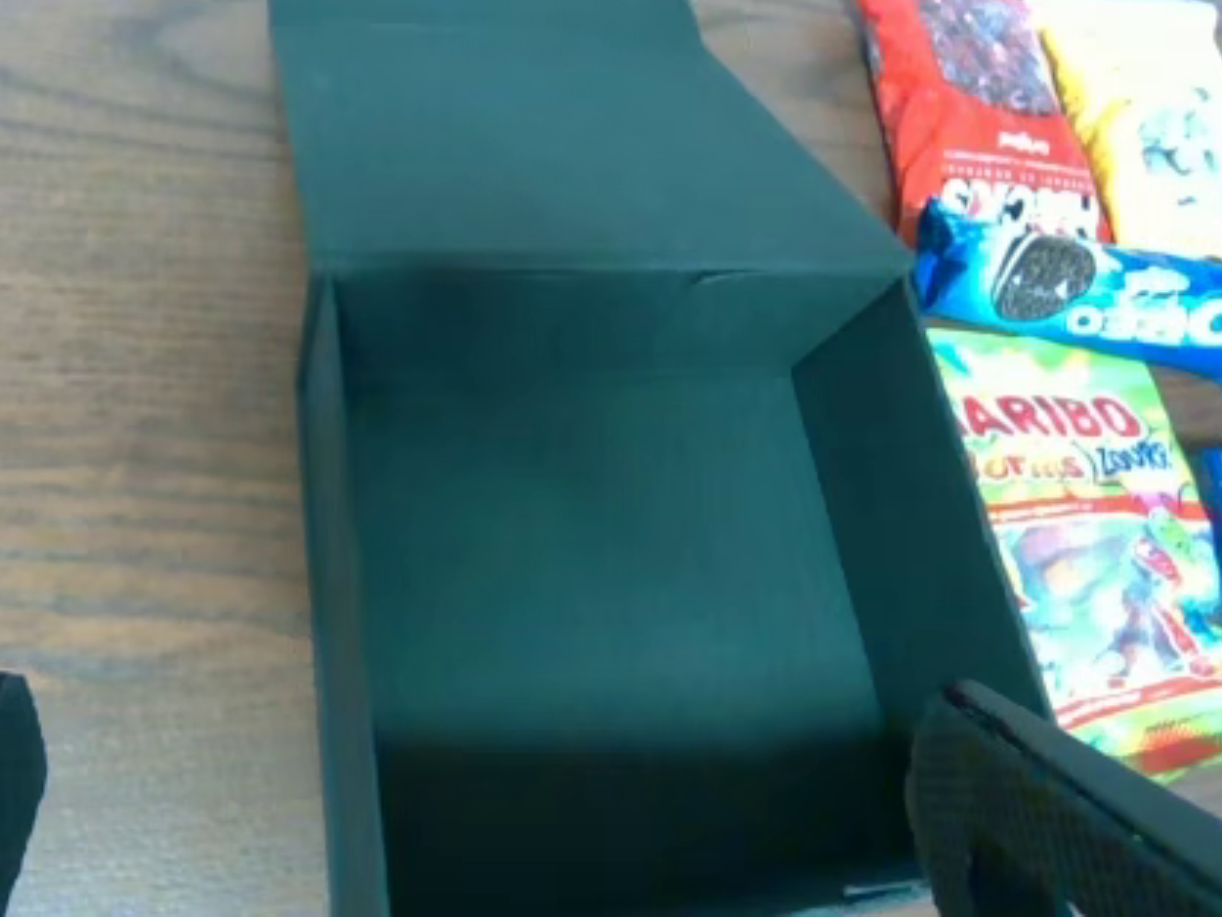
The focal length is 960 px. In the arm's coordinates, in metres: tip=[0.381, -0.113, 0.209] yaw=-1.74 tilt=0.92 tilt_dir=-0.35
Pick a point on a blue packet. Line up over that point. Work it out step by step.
Blue packet: at (1170, 312)
Spot straight below the gripper: (297, 799)
Gap right in the image ~ 0.341 m
Gap up in the image ~ 0.193 m
Image right, in the arm's axes = (cos(yaw), sin(yaw)) = (cos(-1.74), sin(-1.74)) = (-0.168, -0.986)
Image up, in the arm's axes = (-sin(yaw), cos(yaw)) = (0.986, -0.168)
Move = gap right * image right + gap up * image up = 0.341 * (-0.168, -0.986) + 0.193 * (0.986, -0.168) = (0.133, -0.369) m
Goal = tip + move = (0.381, -0.113) + (0.133, -0.369) = (0.514, -0.482) m
Length of the move = sqrt(0.133**2 + (-0.369)**2) = 0.392 m
Already lined up (within 0.02 m)? 0.392 >= 0.02, so no
